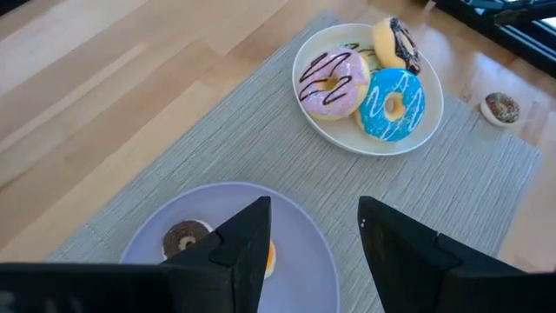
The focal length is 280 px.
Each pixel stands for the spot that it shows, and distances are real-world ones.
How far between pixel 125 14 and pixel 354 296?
0.448 meters

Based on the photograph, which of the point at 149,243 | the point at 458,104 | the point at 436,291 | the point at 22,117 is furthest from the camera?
the point at 458,104

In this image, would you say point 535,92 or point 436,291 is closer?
point 436,291

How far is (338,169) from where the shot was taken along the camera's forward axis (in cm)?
32.0

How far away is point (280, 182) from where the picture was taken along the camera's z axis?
30.7 centimetres

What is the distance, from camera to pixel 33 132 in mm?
300

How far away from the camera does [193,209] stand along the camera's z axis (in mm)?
274

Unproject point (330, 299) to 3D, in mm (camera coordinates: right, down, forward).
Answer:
(45, 126, 252)

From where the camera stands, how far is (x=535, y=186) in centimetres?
34.2

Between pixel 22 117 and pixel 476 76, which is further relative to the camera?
pixel 476 76

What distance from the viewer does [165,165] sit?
300 millimetres

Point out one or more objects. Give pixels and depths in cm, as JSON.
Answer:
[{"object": "chocolate-iced donut", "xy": [397, 42], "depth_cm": 32.3}, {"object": "pink donut", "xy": [329, 79], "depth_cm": 32.4}, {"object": "blue donut", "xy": [391, 104], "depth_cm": 31.1}, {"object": "small brown mini donut", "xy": [501, 107], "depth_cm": 37.7}, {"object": "lilac plate", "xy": [304, 243], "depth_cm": 27.5}]

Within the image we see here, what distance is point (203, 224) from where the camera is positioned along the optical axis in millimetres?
266

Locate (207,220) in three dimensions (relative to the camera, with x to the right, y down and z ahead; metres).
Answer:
(-0.072, 0.060, 0.276)

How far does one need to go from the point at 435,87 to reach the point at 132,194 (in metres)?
0.381

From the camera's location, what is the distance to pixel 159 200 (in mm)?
286

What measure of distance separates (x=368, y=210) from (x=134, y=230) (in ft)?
0.834

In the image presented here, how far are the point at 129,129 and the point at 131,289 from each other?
320 mm
